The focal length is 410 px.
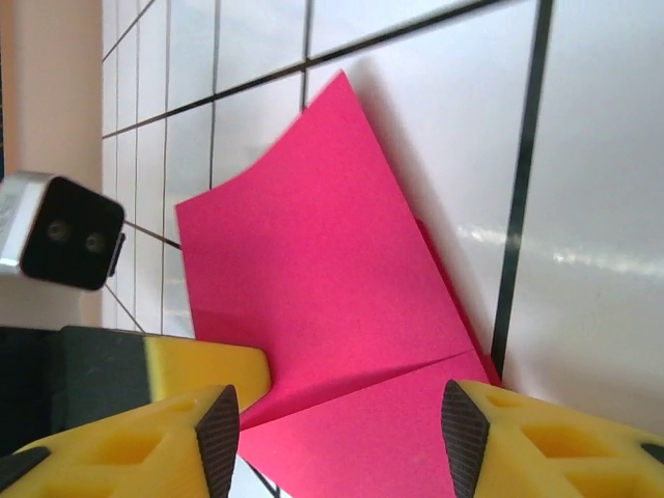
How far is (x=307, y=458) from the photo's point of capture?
0.487 feet

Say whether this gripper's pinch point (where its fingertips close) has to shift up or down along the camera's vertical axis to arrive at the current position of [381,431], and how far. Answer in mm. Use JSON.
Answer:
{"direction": "down", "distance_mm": 22}

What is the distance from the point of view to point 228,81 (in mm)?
231

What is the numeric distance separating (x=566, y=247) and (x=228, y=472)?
0.090 m

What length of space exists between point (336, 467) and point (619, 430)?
9.9cm

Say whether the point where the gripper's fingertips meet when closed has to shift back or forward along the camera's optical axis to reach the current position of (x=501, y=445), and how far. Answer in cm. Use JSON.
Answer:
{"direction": "back", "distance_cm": 3.0}

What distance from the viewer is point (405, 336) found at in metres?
0.126

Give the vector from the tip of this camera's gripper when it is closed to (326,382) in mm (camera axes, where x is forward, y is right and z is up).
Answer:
(55, -4, -12)

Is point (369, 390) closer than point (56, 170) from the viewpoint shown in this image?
Yes

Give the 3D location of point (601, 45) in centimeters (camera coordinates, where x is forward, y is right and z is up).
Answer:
(8.5, 5.6, 4.4)

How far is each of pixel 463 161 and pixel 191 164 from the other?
0.219m

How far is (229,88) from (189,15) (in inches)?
3.72

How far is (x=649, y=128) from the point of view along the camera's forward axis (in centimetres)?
7.9

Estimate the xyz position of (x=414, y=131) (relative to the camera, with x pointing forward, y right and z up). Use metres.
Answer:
(0.125, 0.025, 0.037)

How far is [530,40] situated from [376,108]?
2.07 inches

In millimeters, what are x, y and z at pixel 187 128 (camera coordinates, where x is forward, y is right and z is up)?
(288, -102, 88)

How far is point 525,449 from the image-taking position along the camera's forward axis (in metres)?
0.062

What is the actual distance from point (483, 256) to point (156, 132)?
0.326m

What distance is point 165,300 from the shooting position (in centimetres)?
34.1

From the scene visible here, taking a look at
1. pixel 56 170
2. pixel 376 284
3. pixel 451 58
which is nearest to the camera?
pixel 451 58

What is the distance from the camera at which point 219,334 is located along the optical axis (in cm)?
18.8

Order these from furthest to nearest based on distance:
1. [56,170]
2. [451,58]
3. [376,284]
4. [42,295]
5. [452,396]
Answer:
[56,170]
[42,295]
[376,284]
[451,58]
[452,396]

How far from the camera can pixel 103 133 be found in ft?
1.826

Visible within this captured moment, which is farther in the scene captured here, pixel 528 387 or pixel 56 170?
pixel 56 170

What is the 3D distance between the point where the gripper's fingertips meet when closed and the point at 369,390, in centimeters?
4.3

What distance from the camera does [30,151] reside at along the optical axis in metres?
0.550

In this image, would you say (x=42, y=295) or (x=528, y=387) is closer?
(x=528, y=387)
